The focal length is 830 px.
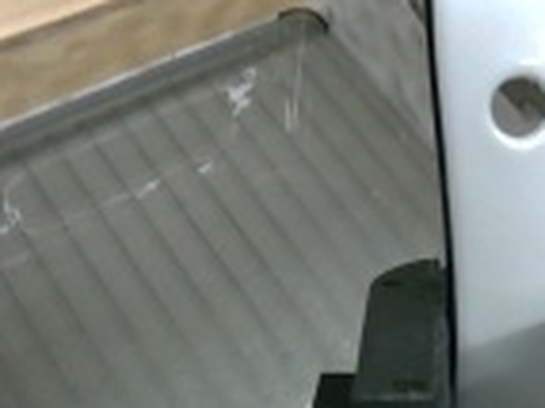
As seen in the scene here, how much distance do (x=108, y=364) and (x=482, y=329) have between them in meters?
0.158

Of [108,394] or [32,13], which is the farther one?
[32,13]

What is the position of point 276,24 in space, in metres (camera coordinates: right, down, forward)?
(0.003, -0.060, 0.290)

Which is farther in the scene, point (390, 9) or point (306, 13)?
point (306, 13)

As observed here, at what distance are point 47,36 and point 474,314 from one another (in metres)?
0.194

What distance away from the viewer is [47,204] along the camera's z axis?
0.835 feet

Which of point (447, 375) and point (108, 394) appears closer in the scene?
point (447, 375)

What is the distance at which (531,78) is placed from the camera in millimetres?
86

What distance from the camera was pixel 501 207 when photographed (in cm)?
8.7

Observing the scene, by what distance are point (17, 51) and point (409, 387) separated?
7.96 inches

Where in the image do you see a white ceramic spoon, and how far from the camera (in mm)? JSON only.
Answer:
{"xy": [512, 223], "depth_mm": 87}

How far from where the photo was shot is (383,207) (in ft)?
0.839

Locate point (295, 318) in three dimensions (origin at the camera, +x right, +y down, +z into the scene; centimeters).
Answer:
(0.7, 3.2, 23.6)

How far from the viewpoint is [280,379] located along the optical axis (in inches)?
8.89

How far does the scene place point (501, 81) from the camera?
0.286ft

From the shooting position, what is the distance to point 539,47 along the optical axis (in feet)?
0.282

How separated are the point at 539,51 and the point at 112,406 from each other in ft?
0.549

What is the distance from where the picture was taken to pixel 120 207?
254 mm
